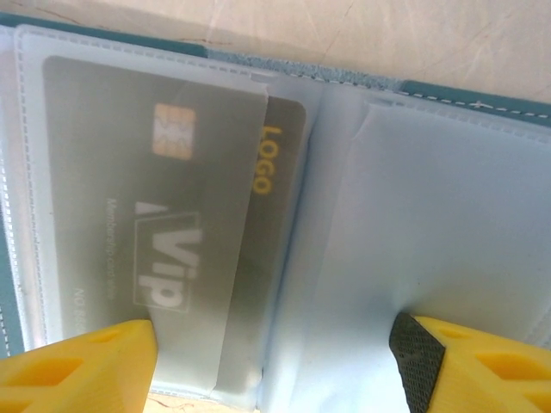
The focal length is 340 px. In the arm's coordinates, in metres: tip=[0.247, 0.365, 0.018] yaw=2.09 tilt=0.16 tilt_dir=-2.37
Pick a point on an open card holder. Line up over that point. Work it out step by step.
Open card holder: pixel (448, 206)
Spot straight below the gripper: (277, 327)
Offset right in the image ≈ 0.041 m
Offset up in the image ≈ 0.037 m
Image right, in the arm's axes = (cos(yaw), sin(yaw)) = (cos(2.09), sin(2.09)) = (-0.496, 0.868)
Image up, in the arm's axes = (-sin(yaw), cos(yaw)) = (-0.868, -0.496)
Move = offset right × image right + offset up × image up = 0.041 × (-0.496, 0.868) + 0.037 × (-0.868, -0.496) = (-0.052, 0.017) m
Goal = tip + move = (0.247, 0.365) + (-0.052, 0.017) = (0.195, 0.382) m
Length of the move = √((-0.052)² + 0.017²) = 0.055 m
Lined up already (within 0.02 m)? 0.055 ≥ 0.02, so no
